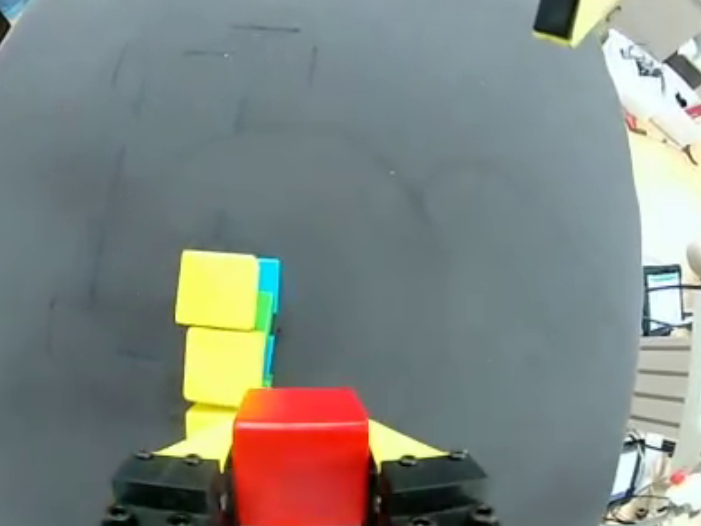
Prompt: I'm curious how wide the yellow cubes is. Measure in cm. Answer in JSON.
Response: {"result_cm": 3.5}

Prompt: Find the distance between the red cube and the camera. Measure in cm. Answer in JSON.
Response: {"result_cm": 8.2}

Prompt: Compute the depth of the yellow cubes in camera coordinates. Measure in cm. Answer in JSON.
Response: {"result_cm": 14.8}

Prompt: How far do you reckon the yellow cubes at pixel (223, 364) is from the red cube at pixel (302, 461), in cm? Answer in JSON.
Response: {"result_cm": 7.3}

